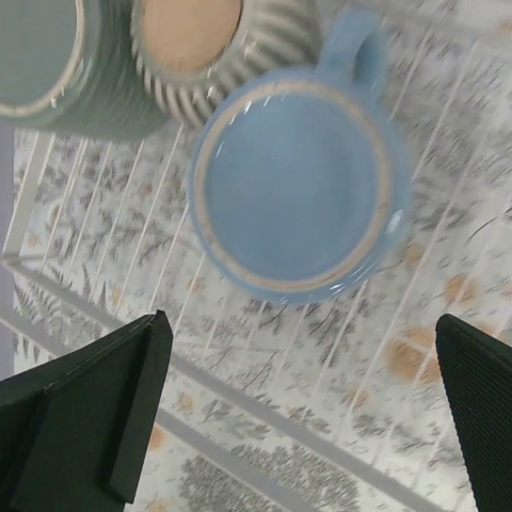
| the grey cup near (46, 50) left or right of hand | left |
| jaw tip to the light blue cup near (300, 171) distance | 7 cm |
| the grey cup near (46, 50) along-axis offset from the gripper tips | 16 cm |
